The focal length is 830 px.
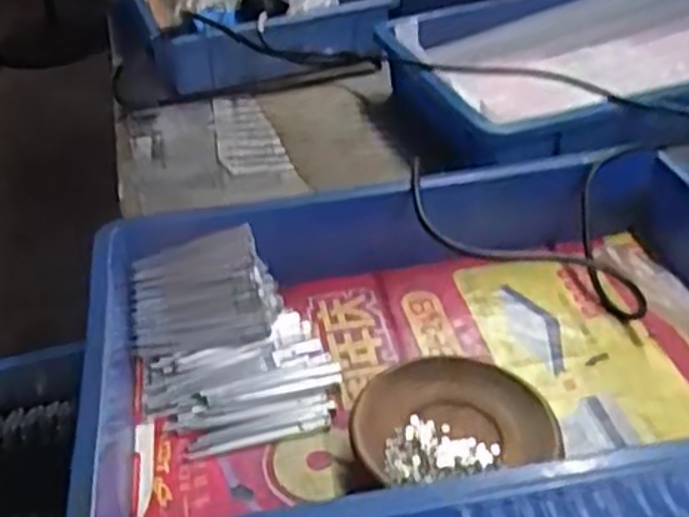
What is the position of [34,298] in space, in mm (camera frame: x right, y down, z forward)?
(-612, 79, 1612)

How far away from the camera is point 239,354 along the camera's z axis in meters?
0.550

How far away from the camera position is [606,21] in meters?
0.930

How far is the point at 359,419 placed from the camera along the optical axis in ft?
1.614

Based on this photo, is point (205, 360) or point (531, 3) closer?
point (205, 360)

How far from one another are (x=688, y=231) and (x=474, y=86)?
0.788ft

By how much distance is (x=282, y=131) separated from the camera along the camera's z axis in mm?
839

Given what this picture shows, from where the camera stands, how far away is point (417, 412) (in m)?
0.505

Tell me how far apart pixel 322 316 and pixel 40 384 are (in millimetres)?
291

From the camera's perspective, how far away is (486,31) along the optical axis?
90.9 centimetres

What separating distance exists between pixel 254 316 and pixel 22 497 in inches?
10.01

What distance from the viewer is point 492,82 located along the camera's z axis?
0.764 metres

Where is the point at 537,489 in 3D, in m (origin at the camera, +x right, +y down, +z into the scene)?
(0.088, 0.107, 0.399)

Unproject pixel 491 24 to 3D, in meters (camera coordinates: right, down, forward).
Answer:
(0.158, -0.255, 0.906)

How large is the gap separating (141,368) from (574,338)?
0.292m

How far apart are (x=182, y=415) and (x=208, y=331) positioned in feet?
0.200

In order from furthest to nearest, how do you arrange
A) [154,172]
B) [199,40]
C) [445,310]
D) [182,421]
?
[199,40] → [154,172] → [445,310] → [182,421]

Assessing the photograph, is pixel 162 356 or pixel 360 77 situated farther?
pixel 360 77

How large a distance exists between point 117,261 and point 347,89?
1.321 feet

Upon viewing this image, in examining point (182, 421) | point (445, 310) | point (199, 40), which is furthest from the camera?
point (199, 40)

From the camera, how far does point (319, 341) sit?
56.7 cm

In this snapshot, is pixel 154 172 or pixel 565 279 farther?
pixel 154 172

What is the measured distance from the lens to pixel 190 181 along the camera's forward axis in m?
0.773
